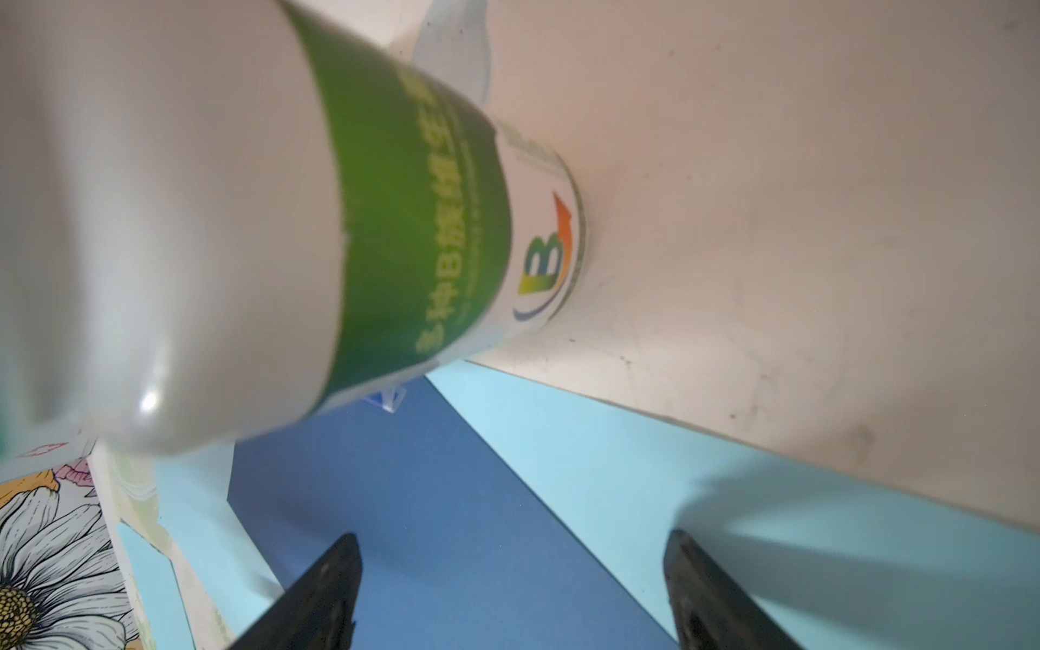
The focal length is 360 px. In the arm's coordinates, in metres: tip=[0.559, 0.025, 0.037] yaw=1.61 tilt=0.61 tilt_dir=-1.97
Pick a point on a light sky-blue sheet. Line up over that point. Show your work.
Light sky-blue sheet: pixel (619, 467)
Going straight down, the gripper lands at: (558, 490)
Offset right in the image ≈ 0.019 m
Offset up in the image ≈ 0.013 m
Image right, in the arm's axes = (cos(yaw), sin(yaw)) = (cos(1.61), sin(1.61)) = (-0.039, 0.999)
Image up, in the arm's axes = (-sin(yaw), cos(yaw)) = (-0.999, -0.039)
Move = offset right × image right + offset up × image up = 0.019 × (-0.039, 0.999) + 0.013 × (-0.999, -0.039) = (-0.014, 0.018) m
Target = tip + move = (0.559, 0.025) + (-0.014, 0.018) = (0.545, 0.043) m
Distance to move = √((-0.014)² + 0.018²) = 0.023 m
Lined up before moving (within 0.02 m)? 0.023 ≥ 0.02, so no
